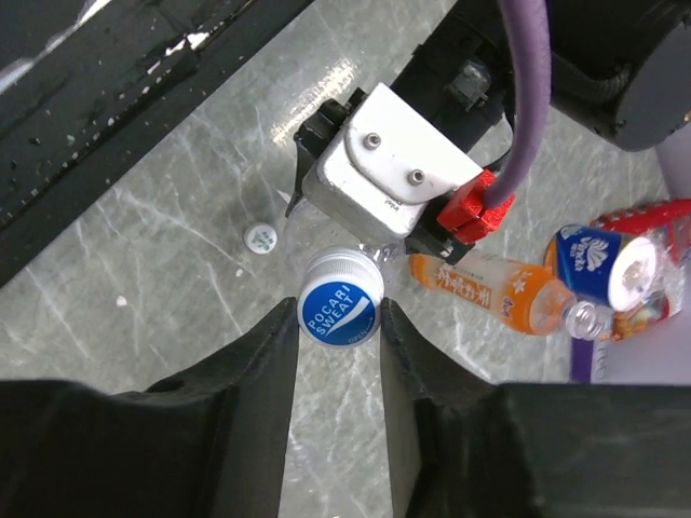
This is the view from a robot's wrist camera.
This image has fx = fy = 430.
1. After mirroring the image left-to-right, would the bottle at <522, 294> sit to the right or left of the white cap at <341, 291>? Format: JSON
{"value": "left"}
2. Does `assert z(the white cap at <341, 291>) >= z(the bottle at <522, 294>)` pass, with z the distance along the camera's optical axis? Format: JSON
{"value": "no"}
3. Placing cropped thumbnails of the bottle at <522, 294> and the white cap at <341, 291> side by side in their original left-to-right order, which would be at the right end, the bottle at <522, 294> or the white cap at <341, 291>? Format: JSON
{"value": "the bottle"}
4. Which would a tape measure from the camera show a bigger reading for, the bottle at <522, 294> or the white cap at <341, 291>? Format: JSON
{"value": "the bottle"}
